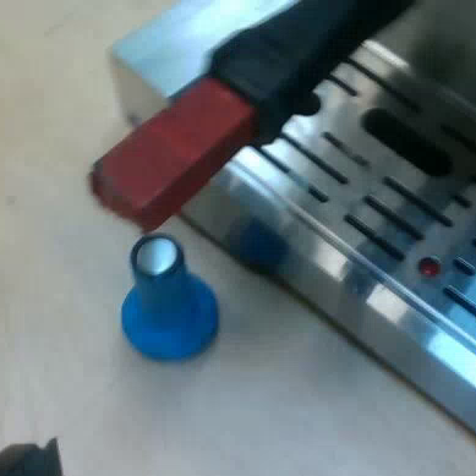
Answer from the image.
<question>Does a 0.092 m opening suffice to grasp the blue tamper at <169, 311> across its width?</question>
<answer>yes</answer>
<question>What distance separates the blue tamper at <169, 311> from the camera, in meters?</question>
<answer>0.365 m</answer>
